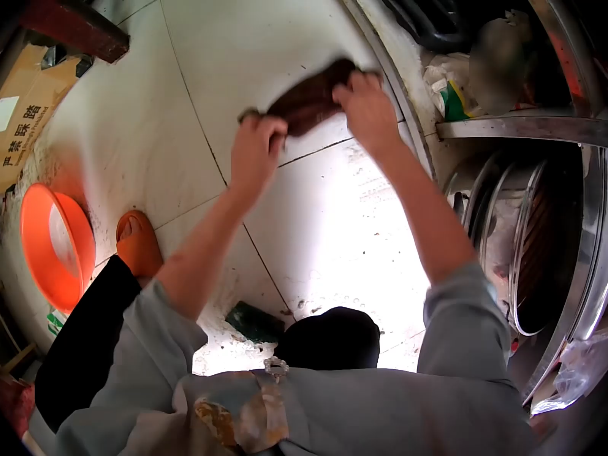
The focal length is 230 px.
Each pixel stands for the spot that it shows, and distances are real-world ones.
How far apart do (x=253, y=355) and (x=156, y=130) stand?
23.34 inches

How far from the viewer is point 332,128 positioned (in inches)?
17.41

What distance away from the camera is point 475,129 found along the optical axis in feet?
0.909

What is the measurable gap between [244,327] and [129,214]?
0.368 meters

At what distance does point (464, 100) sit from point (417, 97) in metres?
0.095

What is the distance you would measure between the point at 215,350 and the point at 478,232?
667mm

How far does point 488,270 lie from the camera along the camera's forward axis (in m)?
0.285

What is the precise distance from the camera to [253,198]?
0.969 ft

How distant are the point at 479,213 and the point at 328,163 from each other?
30.9cm

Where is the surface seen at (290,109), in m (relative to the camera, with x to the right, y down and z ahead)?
(-0.021, -0.179, 0.322)

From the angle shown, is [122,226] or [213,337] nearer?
[122,226]

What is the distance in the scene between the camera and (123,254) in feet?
1.215

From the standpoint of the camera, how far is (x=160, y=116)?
0.382 m

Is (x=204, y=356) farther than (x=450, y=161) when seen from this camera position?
Yes

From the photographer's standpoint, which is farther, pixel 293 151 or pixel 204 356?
pixel 204 356

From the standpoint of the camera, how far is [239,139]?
297mm

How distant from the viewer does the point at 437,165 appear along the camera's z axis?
0.399m

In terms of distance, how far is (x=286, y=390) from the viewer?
174 mm

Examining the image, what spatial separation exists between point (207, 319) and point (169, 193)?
0.311 metres

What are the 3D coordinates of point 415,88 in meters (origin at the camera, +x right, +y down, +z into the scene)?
(0.216, -0.269, 0.356)

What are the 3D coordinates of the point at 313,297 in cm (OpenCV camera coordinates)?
(2.1, 16.1, 52.6)
